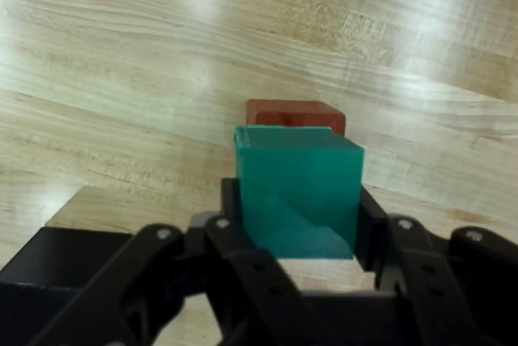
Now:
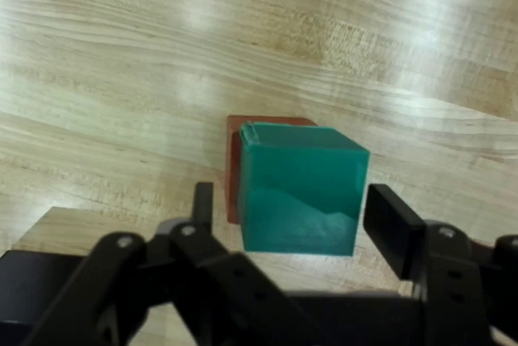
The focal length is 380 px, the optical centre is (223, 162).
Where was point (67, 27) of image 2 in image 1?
[99, 17]
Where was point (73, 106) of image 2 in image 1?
[104, 91]
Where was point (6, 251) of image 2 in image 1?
[40, 228]
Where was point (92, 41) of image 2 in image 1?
[123, 31]
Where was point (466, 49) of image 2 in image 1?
[469, 36]
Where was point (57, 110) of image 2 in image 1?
[89, 95]
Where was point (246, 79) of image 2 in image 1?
[264, 65]
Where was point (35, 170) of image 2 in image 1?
[68, 152]
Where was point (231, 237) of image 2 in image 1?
hidden
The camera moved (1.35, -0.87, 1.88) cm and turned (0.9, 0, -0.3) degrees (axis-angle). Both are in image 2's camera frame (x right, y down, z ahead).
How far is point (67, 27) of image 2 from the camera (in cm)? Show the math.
In image 1: (99, 17)
Lens distortion: small
With the camera's turn undone = (99, 17) rotated by (-0.9, 0, 0.3) degrees = (100, 23)
Disparity in x = 100 - 67 = 33 px
Pixels from centre = 100 - 223 = -123 px
Depth = (focal length × move right - pixels from centre × move ahead) / disparity = (380 × 1.35 - (-123) × 1.88) / 33 = (513 - (-231.24)) / 33 = 744.24 / 33 = 22.6 cm
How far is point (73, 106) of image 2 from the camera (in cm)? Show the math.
In image 1: (104, 91)
Lens distortion: small
With the camera's turn undone = (104, 91) rotated by (-0.9, 0, 0.3) degrees = (105, 97)
Disparity in x = 105 - 73 = 32 px
Pixels from centre = 105 - 223 = -118 px
Depth = (focal length × move right - pixels from centre × move ahead) / disparity = (380 × 1.35 - (-118) × 1.88) / 32 = (513 - (-221.84)) / 32 = 734.84 / 32 = 23.0 cm
